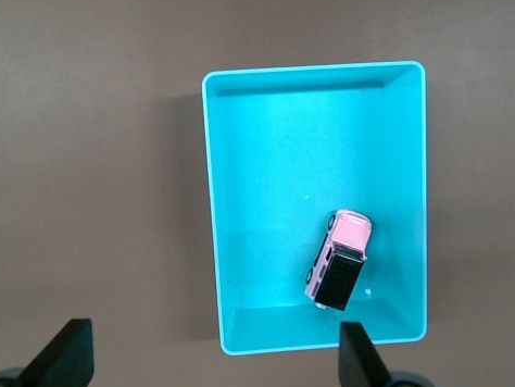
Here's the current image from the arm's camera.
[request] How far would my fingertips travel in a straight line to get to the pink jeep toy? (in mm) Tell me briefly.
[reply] About 370 mm straight-line.
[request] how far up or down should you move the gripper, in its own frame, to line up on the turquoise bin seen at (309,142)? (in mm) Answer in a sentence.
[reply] The turquoise bin is 60 mm up.
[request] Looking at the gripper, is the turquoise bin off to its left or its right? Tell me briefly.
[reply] Going by the photo, right.
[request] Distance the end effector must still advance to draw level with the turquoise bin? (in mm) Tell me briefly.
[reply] 392 mm from the fingertips.
